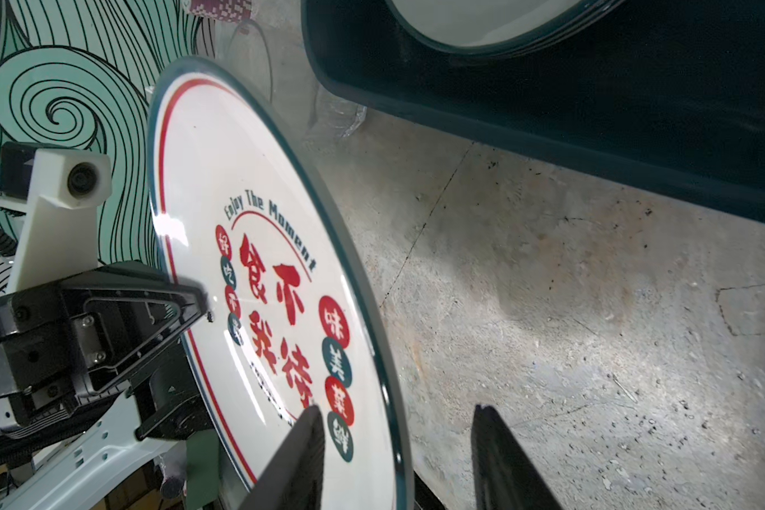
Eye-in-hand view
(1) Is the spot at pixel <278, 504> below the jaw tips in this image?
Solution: Yes
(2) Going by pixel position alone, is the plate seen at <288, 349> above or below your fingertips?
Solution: Above
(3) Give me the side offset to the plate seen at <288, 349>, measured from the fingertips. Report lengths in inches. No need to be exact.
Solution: Left by 2 in
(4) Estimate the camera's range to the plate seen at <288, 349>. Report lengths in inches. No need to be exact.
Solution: 6 in
